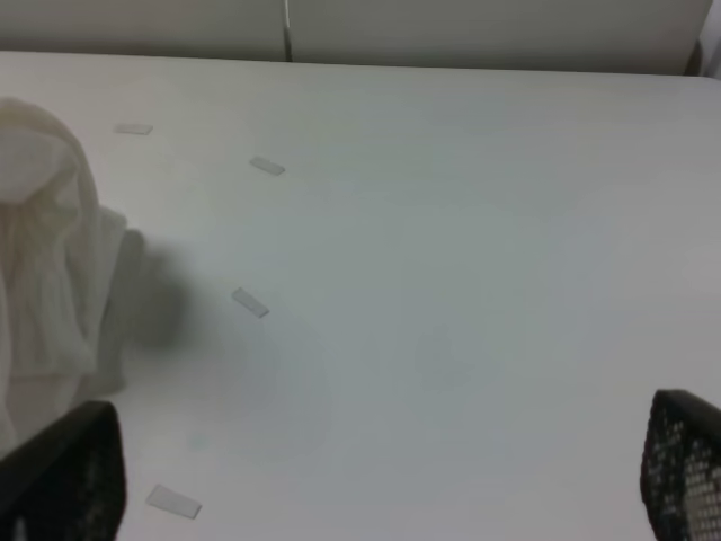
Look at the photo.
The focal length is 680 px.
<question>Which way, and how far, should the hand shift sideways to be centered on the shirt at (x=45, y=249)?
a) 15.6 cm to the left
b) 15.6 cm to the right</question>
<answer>a) 15.6 cm to the left</answer>
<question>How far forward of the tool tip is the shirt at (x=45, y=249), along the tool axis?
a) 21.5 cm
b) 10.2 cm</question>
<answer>a) 21.5 cm</answer>
